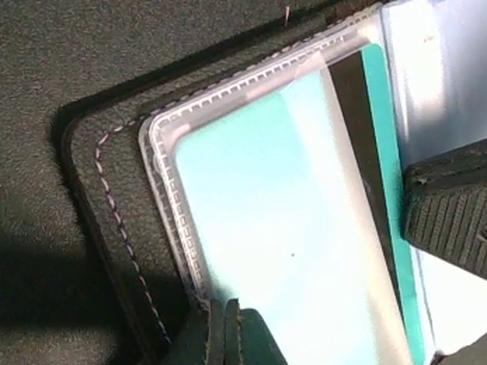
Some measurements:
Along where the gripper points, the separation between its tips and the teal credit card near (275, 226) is 14 mm.
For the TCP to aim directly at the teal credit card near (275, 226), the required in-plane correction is 9 mm right and 14 mm up.
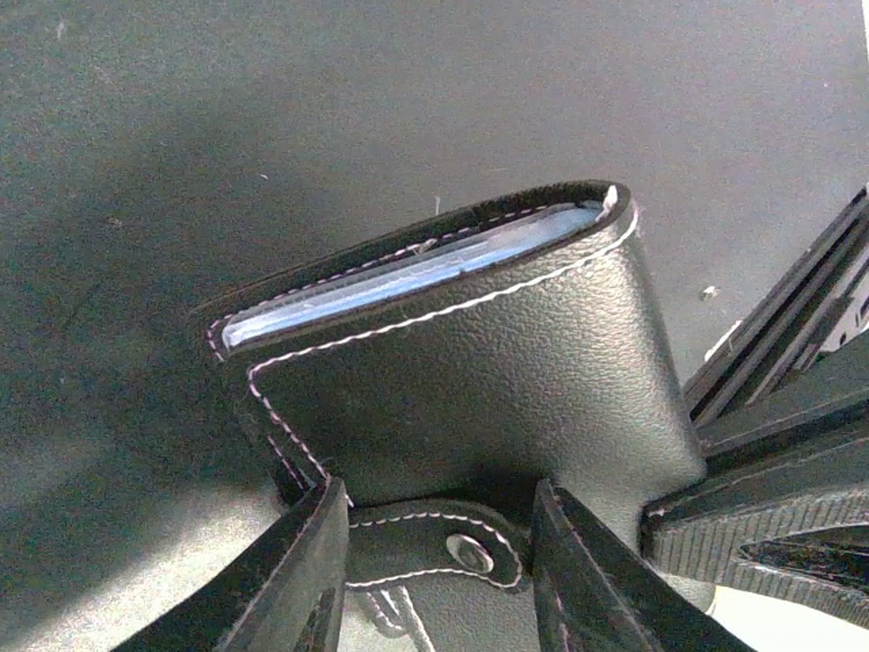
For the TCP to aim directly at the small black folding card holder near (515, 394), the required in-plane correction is 12 mm right and 27 mm up.
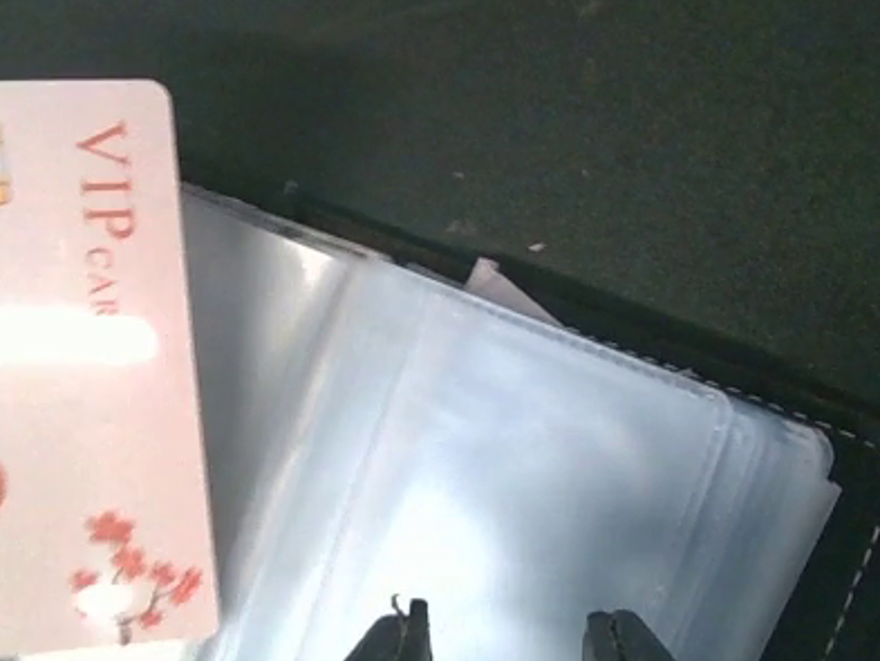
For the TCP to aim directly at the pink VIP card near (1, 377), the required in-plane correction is 68 mm left and 17 mm up.
